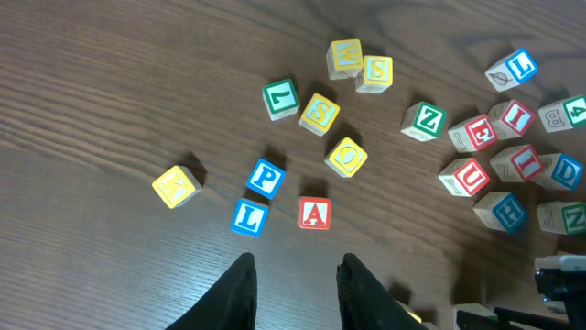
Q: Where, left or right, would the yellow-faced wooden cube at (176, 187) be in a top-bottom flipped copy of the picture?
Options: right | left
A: left
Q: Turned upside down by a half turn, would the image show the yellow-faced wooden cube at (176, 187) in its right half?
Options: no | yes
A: yes
